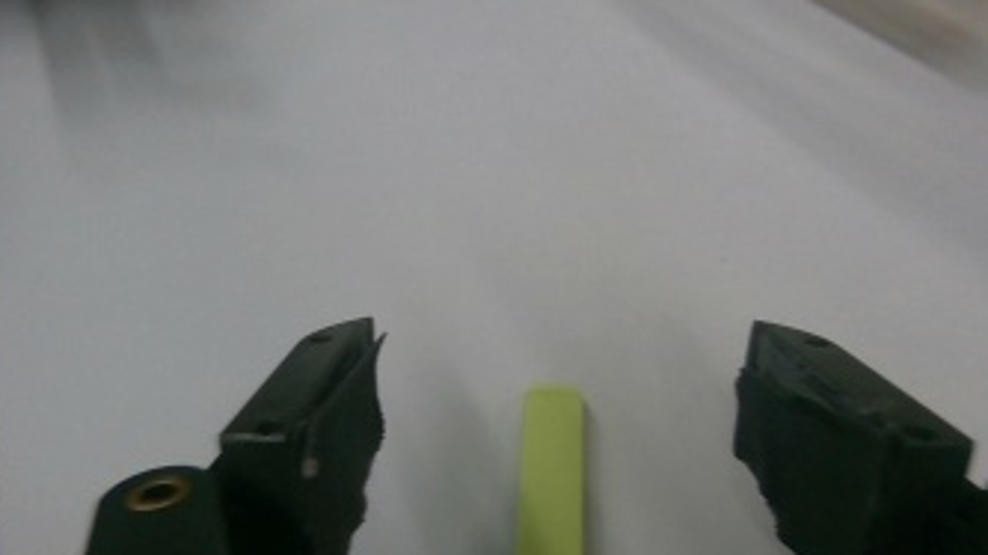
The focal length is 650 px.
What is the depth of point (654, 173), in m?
0.194
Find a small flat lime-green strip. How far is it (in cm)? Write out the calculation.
Pixel: (550, 544)
Endpoints: (517, 536), (582, 538)
Apparent size = √((582 − 517)² + (538 − 536)²) = 65 px
True size ≈ 1.3 cm
Depth = focal length × true size ÷ apparent size = 650 × 1.3 ÷ 65 = 13.0 cm
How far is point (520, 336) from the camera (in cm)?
16.3
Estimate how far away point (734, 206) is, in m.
0.185
